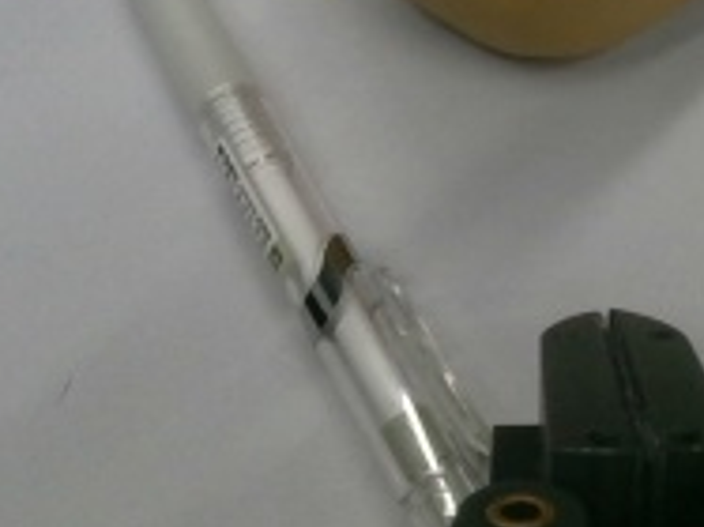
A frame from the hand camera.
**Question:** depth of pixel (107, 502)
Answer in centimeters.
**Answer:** About 11.9 cm

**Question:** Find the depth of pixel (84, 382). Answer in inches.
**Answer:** About 5.0 in

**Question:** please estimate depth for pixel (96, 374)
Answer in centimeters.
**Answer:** About 12.8 cm

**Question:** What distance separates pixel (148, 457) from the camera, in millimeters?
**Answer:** About 120 mm

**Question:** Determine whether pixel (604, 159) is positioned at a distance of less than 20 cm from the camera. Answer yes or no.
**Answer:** Yes

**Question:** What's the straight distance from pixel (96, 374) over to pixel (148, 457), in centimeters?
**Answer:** About 1.6 cm

